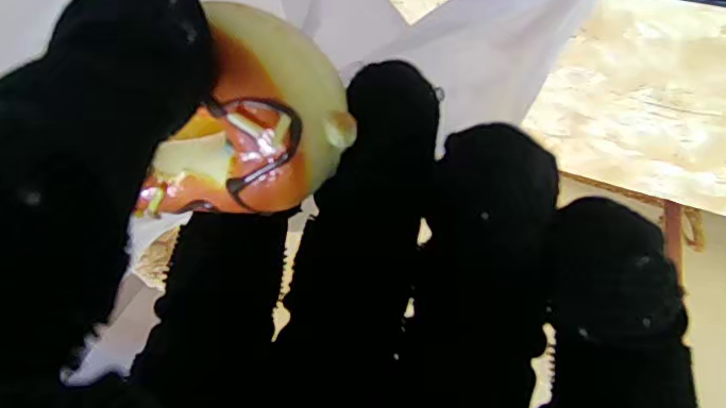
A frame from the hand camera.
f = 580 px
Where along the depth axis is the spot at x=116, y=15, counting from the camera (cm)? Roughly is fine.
7 cm.

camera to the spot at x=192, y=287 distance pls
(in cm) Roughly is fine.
12 cm.

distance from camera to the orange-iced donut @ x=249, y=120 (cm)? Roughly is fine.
10 cm.

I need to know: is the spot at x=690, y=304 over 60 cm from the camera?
No.

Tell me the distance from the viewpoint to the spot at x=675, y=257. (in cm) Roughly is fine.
43 cm.

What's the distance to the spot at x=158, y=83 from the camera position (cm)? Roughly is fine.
7 cm.

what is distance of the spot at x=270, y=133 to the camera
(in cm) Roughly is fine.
10 cm.

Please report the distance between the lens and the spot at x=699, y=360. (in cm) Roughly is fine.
40 cm.

